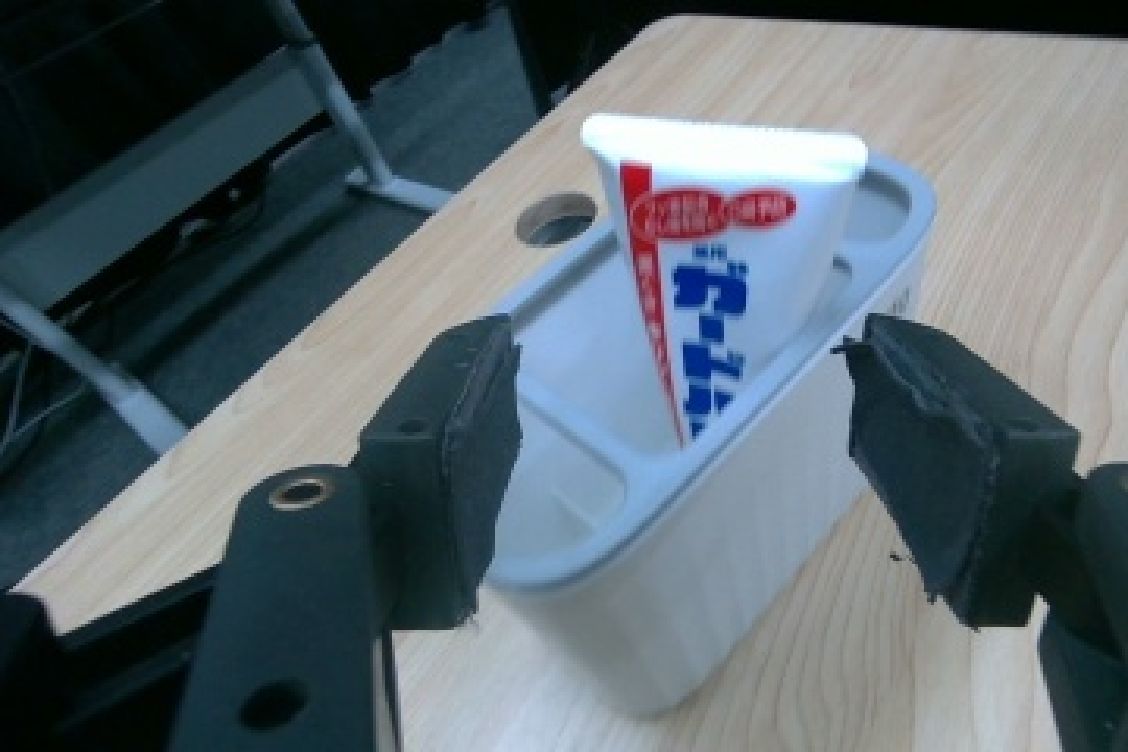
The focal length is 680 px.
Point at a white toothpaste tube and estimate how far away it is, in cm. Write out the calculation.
Position in the image: (728, 195)
Edges: (637, 280), (843, 214)
Size in the image = sqrt((843 - 637)^2 + (280 - 214)^2) = 216 px
Physical size: about 4.7 cm
Distance from the camera = focal length * physical size / size in the image = 680 * 4.7 / 216 = 14.8 cm
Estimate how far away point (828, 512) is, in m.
0.23
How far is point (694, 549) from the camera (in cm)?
16.1
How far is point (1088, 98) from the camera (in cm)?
36.7
